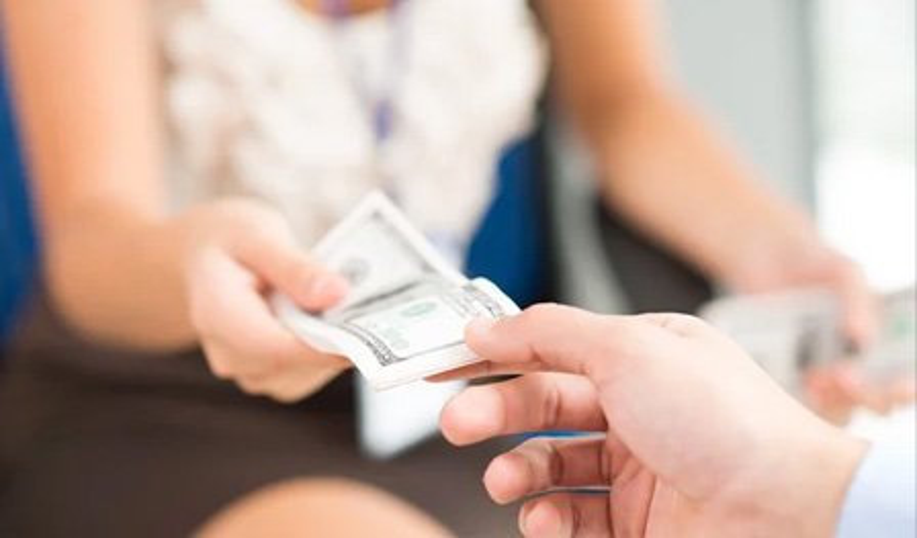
Before I do anything, I need to know how wide the us dollar bill @ <394, 299> is. Tell me briefly.
6.5 centimeters

Where along the depth axis is the us dollar bill @ <394, 299>, counting from the camera? Tell me briefly.
77.6 centimeters.

